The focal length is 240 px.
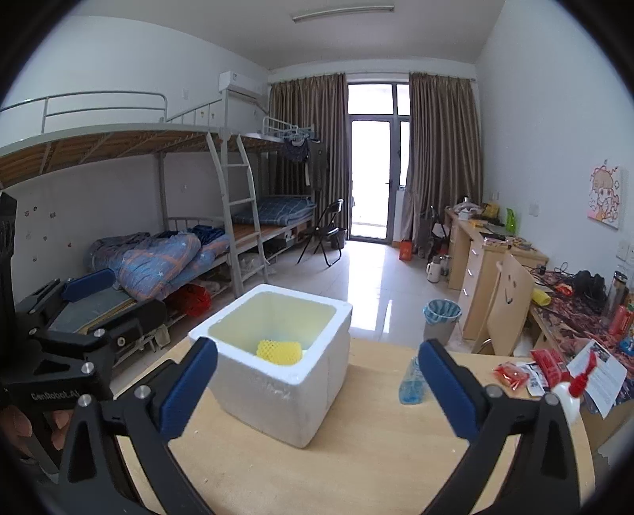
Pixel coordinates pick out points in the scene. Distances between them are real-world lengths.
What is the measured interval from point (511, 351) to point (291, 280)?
6.962ft

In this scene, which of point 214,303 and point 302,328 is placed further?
point 214,303

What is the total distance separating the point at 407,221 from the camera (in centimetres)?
328.8

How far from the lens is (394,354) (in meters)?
0.473

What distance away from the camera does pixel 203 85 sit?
213.5 centimetres

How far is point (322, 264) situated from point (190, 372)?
2.851 metres

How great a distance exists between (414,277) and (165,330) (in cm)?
247.4

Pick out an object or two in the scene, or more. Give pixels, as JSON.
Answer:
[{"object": "yellow foam net", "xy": [279, 351]}]

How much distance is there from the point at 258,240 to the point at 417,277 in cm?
175.0

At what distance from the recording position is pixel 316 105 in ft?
10.194

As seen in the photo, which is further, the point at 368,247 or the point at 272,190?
the point at 272,190

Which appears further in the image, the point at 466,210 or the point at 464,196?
the point at 464,196

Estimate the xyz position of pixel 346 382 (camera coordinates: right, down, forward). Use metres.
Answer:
(0.053, 0.206, 0.409)

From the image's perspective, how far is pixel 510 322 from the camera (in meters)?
0.714

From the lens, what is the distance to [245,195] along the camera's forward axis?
3.456 meters

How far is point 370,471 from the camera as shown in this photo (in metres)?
0.241

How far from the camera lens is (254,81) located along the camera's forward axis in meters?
2.838

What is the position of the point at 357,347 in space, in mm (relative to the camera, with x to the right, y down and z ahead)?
(86, 166, 503)
